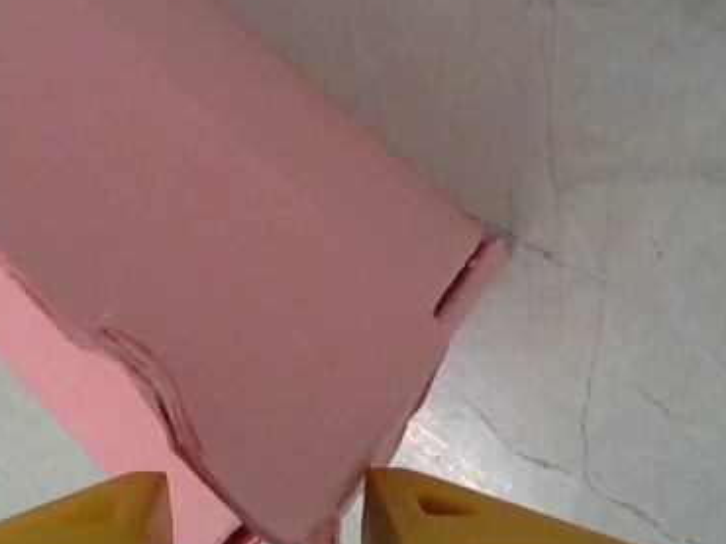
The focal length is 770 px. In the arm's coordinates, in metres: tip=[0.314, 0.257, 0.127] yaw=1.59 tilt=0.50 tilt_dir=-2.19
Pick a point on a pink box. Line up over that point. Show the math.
Pink box: at (203, 264)
Spot straight below the gripper: (442, 288)
Error right in the picture ≈ -0.006 m
Error up in the picture ≈ 0.031 m
Picture right, in the arm's axes = (cos(yaw), sin(yaw)) = (cos(1.59), sin(1.59)) = (-0.019, 1.000)
Picture up, in the arm's axes = (-sin(yaw), cos(yaw)) = (-1.000, -0.019)
Move = error right · picture right + error up · picture up = -0.006 · (-0.019, 1.000) + 0.031 · (-1.000, -0.019) = (-0.031, -0.007) m
New position = tip + move = (0.314, 0.257) + (-0.031, -0.007) = (0.283, 0.250) m
Distance to move = √((-0.031)² + (-0.007)²) = 0.032 m
Lined up already (within 0.02 m)? 0.032 ≥ 0.02, so no
